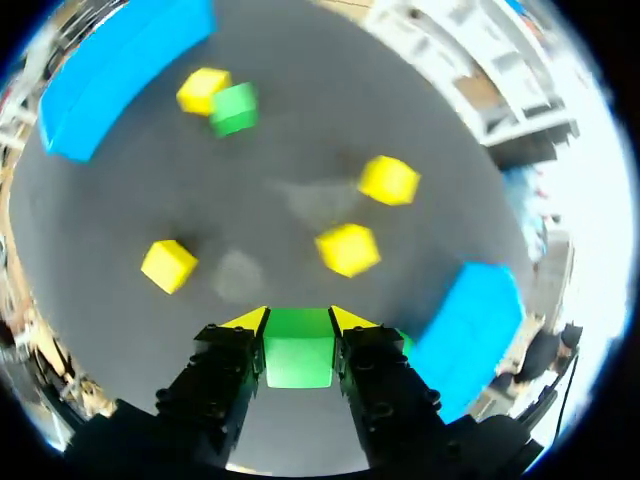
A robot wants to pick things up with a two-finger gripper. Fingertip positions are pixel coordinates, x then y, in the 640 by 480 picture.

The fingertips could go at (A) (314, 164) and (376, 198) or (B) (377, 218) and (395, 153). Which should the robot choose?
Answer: B

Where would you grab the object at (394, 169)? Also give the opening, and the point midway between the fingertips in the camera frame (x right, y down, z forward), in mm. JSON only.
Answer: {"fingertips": [[372, 151], [396, 215]], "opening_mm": 63, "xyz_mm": [71, -46, 180]}

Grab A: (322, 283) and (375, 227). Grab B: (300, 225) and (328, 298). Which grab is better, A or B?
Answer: A

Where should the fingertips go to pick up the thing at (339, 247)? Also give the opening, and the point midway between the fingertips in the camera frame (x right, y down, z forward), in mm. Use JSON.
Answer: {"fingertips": [[315, 265], [370, 232]], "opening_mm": 56, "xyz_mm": [31, 13, 177]}

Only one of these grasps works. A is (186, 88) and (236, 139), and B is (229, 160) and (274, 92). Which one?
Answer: A

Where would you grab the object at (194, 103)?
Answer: [[179, 105], [262, 115]]

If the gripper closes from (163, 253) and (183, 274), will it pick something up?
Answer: No

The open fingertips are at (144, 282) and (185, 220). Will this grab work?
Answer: Yes

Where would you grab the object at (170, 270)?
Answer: [[152, 241], [196, 286]]

